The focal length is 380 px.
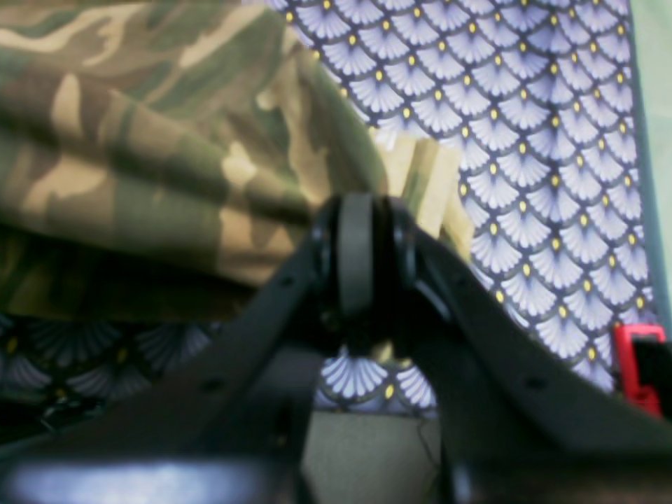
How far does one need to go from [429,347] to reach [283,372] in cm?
3.5

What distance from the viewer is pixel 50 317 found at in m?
0.17

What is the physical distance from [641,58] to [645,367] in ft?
0.78

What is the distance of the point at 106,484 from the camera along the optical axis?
0.136 ft

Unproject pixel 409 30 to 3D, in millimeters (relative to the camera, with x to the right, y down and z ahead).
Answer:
(48, -144, 245)

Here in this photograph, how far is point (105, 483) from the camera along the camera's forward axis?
1.63 inches

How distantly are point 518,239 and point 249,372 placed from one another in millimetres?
201

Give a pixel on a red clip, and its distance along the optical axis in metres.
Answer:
(627, 364), 0.204 metres

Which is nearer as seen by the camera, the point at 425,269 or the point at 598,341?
the point at 425,269

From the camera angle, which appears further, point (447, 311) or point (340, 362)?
point (340, 362)

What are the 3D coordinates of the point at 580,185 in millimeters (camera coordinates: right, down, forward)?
(159, -43, 234)

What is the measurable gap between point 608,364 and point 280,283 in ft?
0.71

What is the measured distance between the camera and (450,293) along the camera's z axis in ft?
0.25

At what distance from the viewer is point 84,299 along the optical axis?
162 millimetres

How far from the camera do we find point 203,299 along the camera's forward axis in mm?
161

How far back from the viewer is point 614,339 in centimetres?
21.1

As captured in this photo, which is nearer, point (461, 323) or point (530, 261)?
point (461, 323)

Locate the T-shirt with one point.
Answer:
(103, 154)

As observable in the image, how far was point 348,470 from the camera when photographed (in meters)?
0.18
